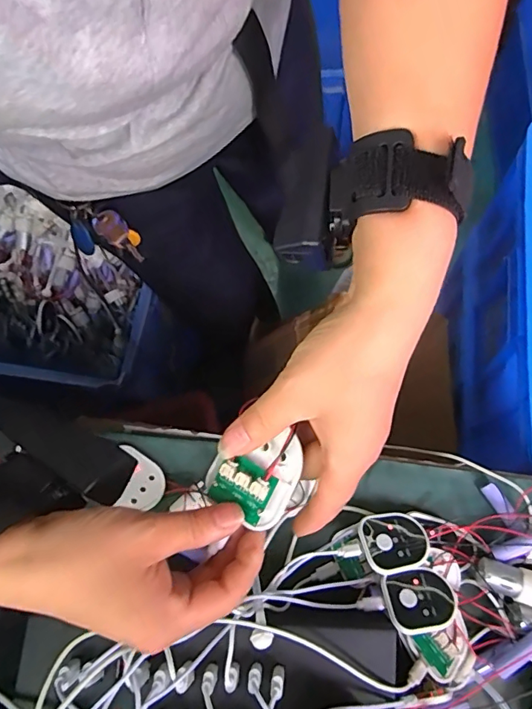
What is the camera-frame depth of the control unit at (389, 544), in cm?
38.7
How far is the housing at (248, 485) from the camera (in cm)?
25.2
